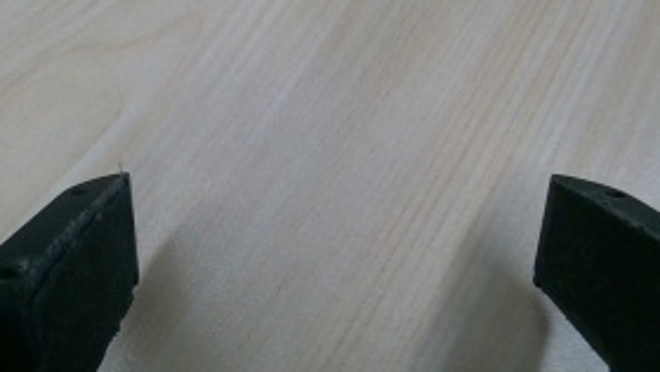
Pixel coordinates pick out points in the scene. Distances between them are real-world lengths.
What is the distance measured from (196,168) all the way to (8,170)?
0.04 m

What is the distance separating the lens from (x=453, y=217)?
0.377ft

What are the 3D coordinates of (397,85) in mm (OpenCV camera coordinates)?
(16, -25, 128)

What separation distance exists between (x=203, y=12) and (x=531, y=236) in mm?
99

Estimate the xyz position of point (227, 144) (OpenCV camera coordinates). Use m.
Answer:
(-0.024, -0.010, 0.119)

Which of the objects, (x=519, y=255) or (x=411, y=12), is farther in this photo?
(x=411, y=12)

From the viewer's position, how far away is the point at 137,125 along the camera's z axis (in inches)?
4.73

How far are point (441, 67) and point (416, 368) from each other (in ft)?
0.24

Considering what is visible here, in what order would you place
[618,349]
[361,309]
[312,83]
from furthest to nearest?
[312,83], [361,309], [618,349]

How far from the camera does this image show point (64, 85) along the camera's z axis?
12.4 centimetres

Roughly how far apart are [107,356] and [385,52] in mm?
95

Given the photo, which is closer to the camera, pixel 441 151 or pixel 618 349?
pixel 618 349

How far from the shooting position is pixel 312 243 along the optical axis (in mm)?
111

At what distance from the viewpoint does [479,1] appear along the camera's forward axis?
14.0 centimetres

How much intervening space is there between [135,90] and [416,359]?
0.295ft

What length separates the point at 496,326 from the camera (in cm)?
10.6

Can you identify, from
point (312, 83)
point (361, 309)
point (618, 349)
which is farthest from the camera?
point (312, 83)

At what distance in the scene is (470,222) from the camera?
0.12 meters

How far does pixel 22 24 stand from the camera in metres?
0.13

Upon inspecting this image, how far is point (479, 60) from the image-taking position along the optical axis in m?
0.13

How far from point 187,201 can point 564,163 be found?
0.09 meters

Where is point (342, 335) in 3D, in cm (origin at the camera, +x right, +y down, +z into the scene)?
(0.2, 3.0, 10.4)

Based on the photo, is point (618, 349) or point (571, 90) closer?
point (618, 349)
